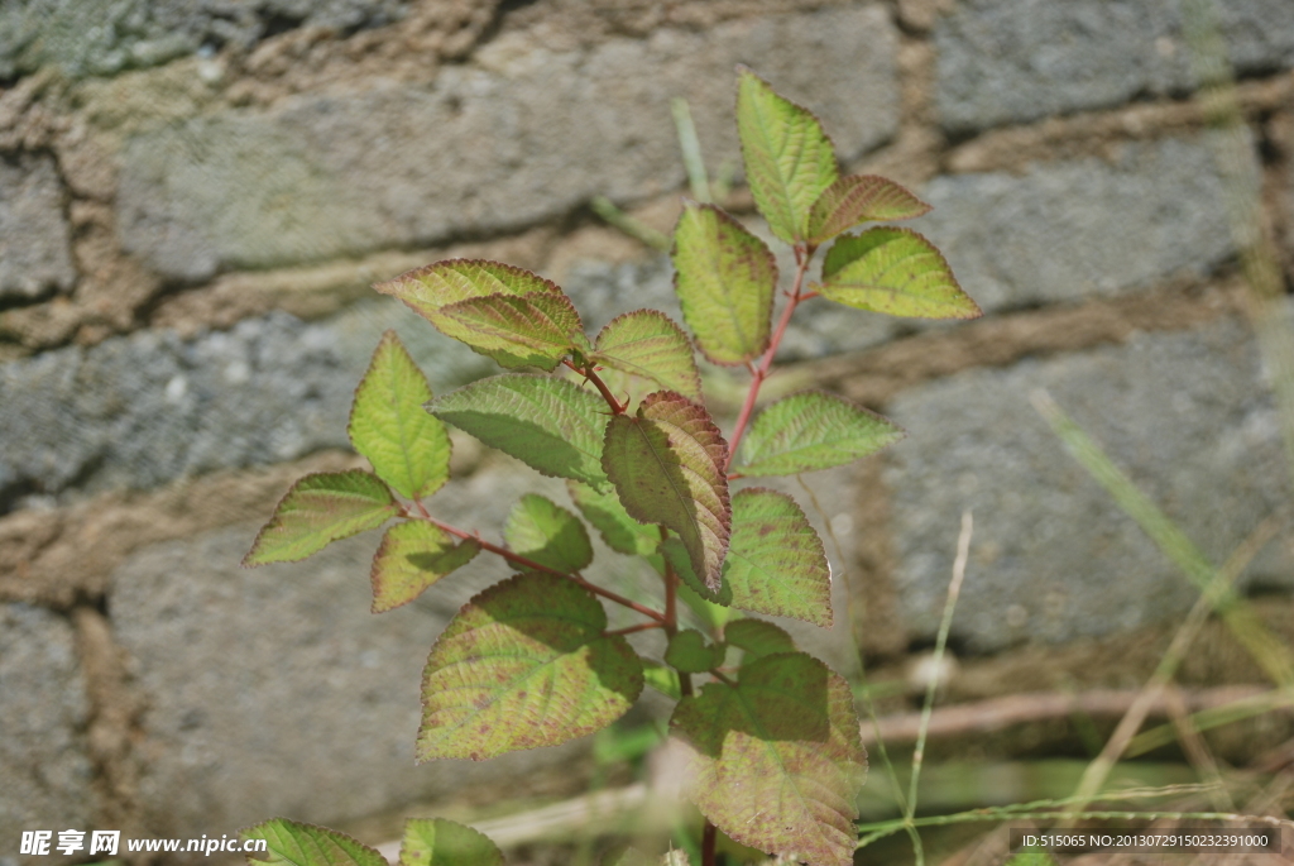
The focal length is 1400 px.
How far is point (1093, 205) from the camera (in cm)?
74.8
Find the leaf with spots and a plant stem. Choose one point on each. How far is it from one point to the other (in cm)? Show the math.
Leaf with spots: pixel (523, 671), depth ≈ 40.5 cm
Plant stem: pixel (541, 567), depth ≈ 44.3 cm
Difference in the image plane ≈ 2.7 cm
Depth difference = 44.3 - 40.5 = 3.8 cm
Total distance = √(difference in the image plane² + depth difference²) = √(2.7² + 3.8²) = 4.7 cm
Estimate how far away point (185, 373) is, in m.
0.665
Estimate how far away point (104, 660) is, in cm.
68.0
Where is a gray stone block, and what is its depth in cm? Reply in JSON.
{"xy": [300, 674], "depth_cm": 70.7}
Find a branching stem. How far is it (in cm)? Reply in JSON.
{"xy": [770, 350], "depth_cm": 43.7}
